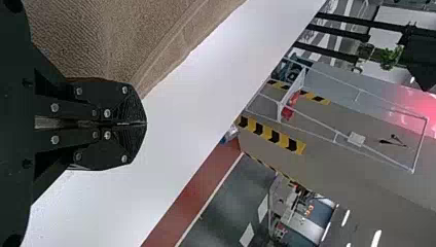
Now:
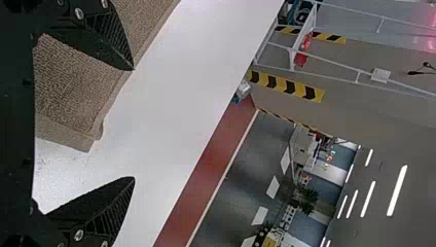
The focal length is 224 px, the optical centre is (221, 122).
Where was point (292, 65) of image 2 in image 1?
[279, 117]
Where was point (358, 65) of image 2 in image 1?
[337, 126]
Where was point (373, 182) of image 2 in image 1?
[348, 244]
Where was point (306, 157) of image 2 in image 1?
[284, 208]
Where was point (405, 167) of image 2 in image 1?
[379, 231]
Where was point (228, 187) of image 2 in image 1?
[201, 229]
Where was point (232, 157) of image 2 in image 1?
[210, 197]
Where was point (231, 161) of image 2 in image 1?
[209, 200]
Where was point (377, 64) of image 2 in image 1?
[354, 128]
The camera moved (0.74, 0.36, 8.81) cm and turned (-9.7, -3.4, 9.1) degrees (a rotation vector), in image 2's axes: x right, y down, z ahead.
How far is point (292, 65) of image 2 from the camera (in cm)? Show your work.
In image 1: (279, 117)
Lens distortion: small
Corrected for the turn = (279, 117) rotated by (9.7, 3.4, -9.1) degrees = (290, 68)
Shift in y = 68 - 65 = 3 px, too small to triangulate
Depth ≈ 202.3 cm
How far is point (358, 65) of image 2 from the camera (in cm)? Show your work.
In image 1: (337, 126)
Lens distortion: small
Corrected for the turn = (337, 126) rotated by (9.7, 3.4, -9.1) degrees = (353, 67)
Shift in x = 353 - 358 = -5 px, too small to triangulate
Depth ≈ 198.0 cm
